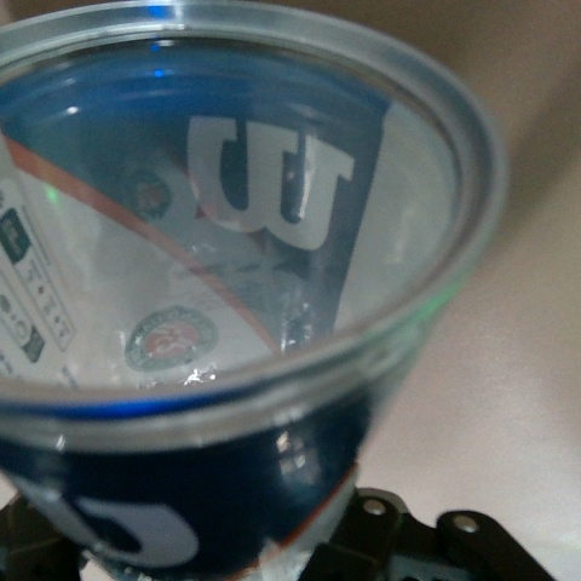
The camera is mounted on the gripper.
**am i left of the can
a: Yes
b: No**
b

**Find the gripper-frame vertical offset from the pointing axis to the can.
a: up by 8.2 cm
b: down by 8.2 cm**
a

